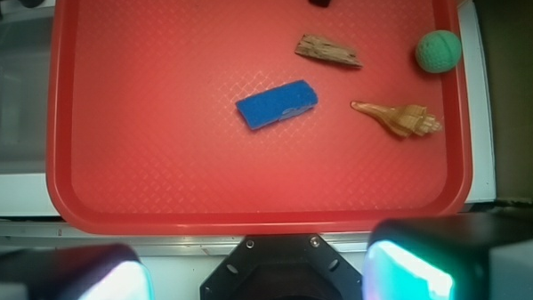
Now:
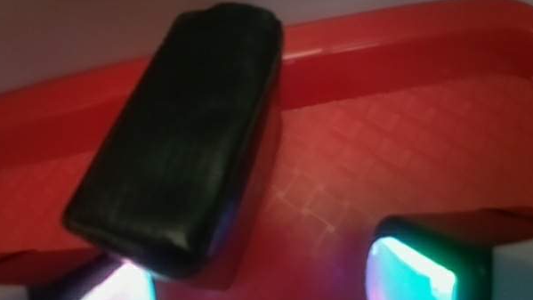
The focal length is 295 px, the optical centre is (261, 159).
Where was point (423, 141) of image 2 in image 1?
out of view
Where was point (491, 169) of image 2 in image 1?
out of view
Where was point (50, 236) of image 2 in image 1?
out of view
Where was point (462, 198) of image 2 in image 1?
out of view
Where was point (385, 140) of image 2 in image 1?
out of view
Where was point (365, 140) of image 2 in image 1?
out of view
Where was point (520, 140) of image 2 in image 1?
out of view
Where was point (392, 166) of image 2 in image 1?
out of view
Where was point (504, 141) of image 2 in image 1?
out of view
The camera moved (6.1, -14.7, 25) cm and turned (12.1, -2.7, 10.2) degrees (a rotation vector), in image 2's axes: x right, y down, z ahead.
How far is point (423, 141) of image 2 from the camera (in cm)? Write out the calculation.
Same point in image 1: out of view, so can't triangulate
Depth by eye ~ 8.3 cm
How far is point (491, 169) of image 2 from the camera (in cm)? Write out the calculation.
Same point in image 1: out of view, so can't triangulate
Depth by eye ~ 7.9 cm
